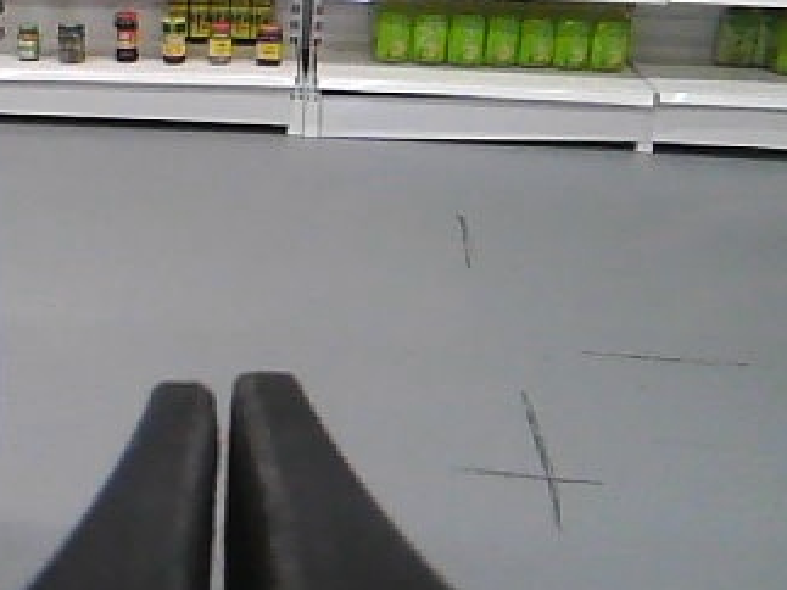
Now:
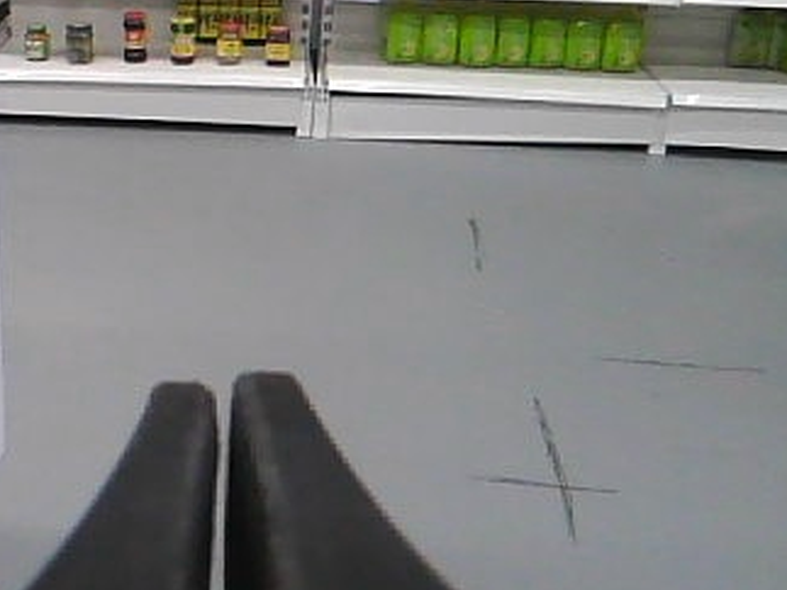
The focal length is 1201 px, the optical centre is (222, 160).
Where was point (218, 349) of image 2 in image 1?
[210, 344]
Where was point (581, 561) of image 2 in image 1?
[567, 552]
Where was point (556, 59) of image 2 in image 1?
[545, 58]
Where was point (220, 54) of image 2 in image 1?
[211, 54]
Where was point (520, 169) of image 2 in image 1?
[509, 167]
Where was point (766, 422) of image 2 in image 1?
[750, 415]
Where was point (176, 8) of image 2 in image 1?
[167, 8]
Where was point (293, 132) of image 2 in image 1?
[284, 131]
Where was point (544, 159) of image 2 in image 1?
[533, 157]
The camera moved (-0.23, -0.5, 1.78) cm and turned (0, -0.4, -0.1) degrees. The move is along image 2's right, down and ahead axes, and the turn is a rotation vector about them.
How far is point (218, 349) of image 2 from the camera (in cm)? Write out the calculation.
In image 1: (210, 344)
Lens distortion: small
Without the rotation = (210, 344) rotated by (0, 0.4, 0.1) degrees = (218, 344)
Shift in y = 344 - 349 = -5 px, too small to triangulate
Depth by eye: about 207.9 cm
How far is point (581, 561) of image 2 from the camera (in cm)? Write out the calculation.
In image 1: (567, 552)
Lens distortion: small
Without the rotation = (567, 552) rotated by (0, 0.4, 0.1) degrees = (575, 553)
Shift in y = 553 - 561 = -8 px, too small to triangulate
Depth by eye: about 157.2 cm
